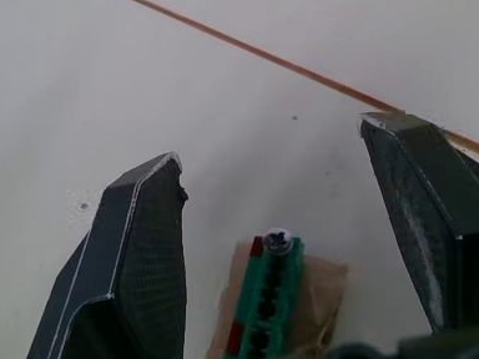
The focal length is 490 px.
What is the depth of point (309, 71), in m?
0.16
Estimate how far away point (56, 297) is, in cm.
6.7
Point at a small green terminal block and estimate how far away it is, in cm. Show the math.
Location: (266, 311)
Edges: (240, 294), (293, 308)
Span in pixels = sqrt((293 - 240)^2 + (308 - 294)^2) = 55 px
Physical span: about 1.2 cm
Distance from the camera = focal length * physical span / span in pixels = 490 * 1.2 / 55 = 10.7 cm
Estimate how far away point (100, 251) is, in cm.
7.0
